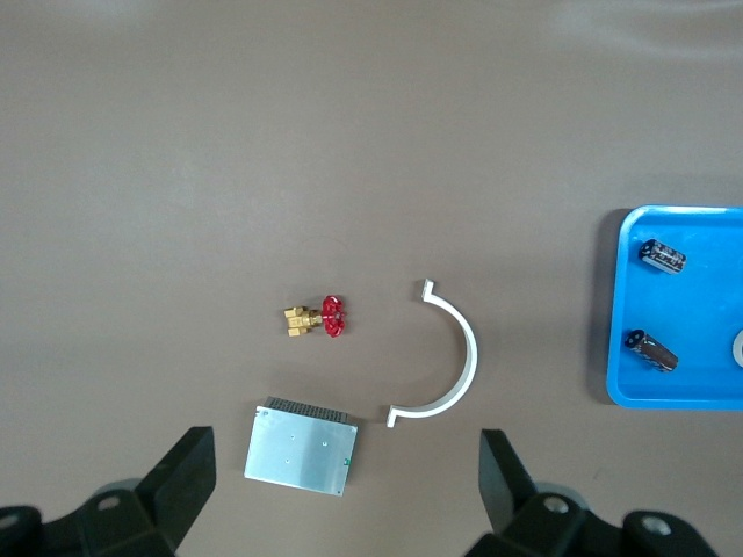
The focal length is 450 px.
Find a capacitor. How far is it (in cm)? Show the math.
Position in the image: (641, 342)
Edge pixels: (630, 334), (675, 367)
Size in pixels = sqrt((675 - 630)^2 + (367 - 334)^2) = 56 px
Physical size ≈ 6.8 cm
Depth = focal length * physical size / size in pixels = 450 * 6.8 / 56 = 54.6 cm
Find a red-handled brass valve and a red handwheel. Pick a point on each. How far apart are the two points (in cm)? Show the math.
Red-handled brass valve: pixel (303, 319), depth ≈ 56.7 cm
Red handwheel: pixel (331, 313), depth ≈ 54.9 cm
Difference in the image plane ≈ 3.8 cm
Depth difference = 56.7 - 54.9 = 1.8 cm
Straight-line distance = sqrt(difference in the image plane^2 + depth difference^2) = sqrt(3.8^2 + 1.8^2) = 4.2 cm
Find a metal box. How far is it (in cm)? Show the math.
Position in the image: (300, 449)
Edge pixels: (252, 436), (351, 456)
Size in pixels = sqrt((351 - 252)^2 + (456 - 436)^2) = 101 px
Physical size ≈ 12.8 cm
Depth = focal length * physical size / size in pixels = 450 * 12.8 / 101 = 57.0 cm
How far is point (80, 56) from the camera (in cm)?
55.1
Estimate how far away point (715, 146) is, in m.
0.579
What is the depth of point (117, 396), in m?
0.599
